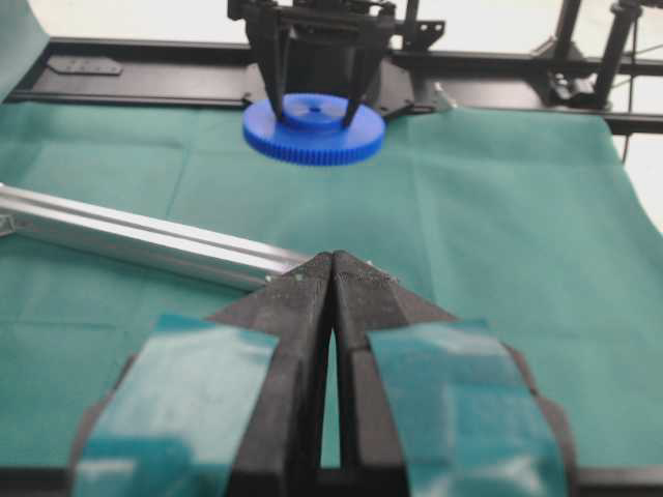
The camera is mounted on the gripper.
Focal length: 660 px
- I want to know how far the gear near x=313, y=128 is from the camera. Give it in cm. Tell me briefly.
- About 45.6 cm.
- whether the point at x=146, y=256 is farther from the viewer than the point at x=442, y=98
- No.
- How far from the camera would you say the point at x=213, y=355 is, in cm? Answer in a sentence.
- I'd estimate 6.5 cm.
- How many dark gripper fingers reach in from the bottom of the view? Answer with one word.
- Two
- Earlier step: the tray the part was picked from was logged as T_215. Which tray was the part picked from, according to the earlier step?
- Tray T_215
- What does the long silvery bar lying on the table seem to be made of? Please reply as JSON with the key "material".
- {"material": "metal"}
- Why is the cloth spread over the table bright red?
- It isn't red; it's green.
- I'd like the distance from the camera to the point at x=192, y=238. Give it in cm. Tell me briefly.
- Close to 47.4 cm.
